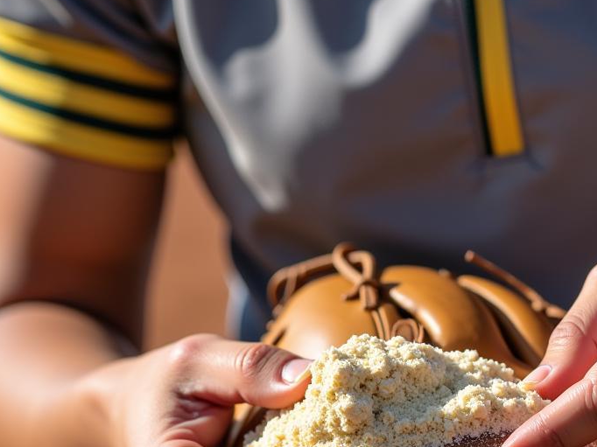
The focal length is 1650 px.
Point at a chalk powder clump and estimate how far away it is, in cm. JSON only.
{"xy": [396, 402], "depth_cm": 73.4}
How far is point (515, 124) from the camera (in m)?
0.832
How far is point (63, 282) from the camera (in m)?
0.949
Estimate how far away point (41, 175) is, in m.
0.925
